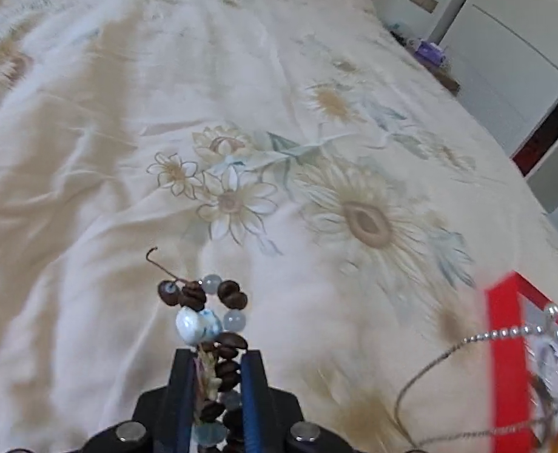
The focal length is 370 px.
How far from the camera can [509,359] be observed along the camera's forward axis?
0.813 feet

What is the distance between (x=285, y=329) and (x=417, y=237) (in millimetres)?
169

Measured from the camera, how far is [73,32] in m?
0.32

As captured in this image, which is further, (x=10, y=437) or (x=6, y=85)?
(x=6, y=85)

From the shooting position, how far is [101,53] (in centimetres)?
28.6

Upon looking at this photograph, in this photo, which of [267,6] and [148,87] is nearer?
[148,87]

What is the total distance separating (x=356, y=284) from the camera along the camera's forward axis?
25.0cm

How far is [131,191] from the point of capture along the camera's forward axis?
22.5 centimetres

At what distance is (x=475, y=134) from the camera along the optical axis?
0.67 m

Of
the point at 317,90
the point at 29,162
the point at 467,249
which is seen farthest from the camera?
the point at 317,90

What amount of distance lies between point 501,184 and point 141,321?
595 mm

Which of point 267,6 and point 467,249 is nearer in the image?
point 467,249

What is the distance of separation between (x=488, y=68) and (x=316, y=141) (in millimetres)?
1668

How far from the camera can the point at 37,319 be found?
152 mm

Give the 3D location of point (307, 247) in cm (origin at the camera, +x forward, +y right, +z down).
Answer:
(25.0, 1.9, 1.4)

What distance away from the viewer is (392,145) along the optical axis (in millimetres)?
425

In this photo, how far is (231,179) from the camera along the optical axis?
267mm

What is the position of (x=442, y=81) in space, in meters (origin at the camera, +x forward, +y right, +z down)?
(1.621, 0.824, -0.719)

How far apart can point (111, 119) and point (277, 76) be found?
9.13 inches

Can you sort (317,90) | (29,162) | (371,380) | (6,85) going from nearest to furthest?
(29,162), (371,380), (6,85), (317,90)

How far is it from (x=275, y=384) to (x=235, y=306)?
0.272 ft

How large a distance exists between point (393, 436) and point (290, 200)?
177 millimetres

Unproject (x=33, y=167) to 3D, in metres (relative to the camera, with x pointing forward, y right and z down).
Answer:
(0.184, -0.143, -0.039)
